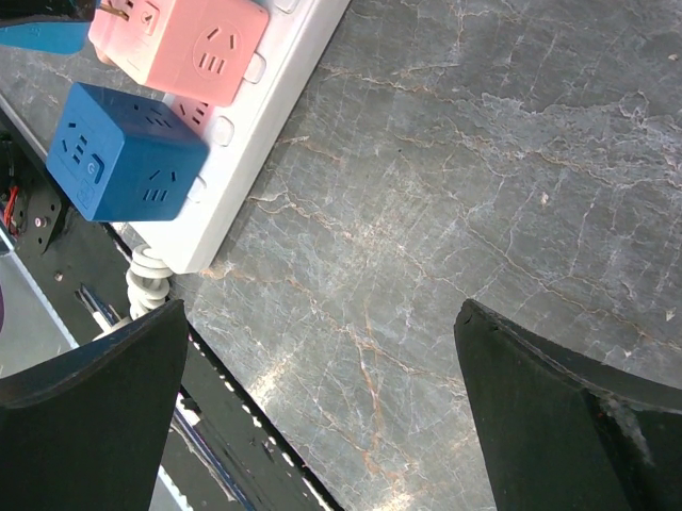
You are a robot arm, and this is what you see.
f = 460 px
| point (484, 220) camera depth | 9 in |
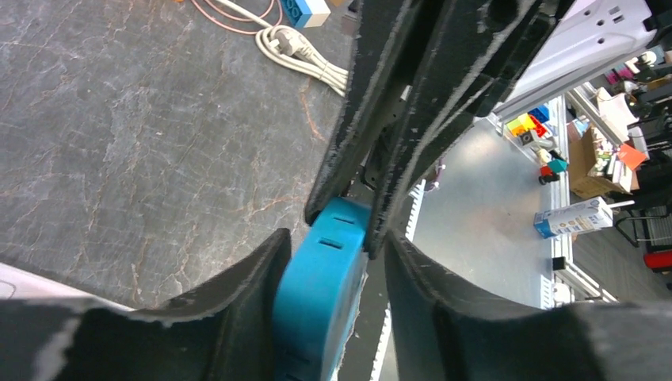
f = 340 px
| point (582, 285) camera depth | 29 in |
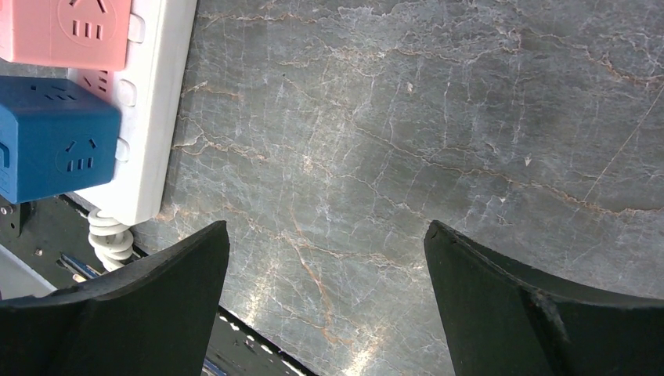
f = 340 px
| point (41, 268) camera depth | 15 in |
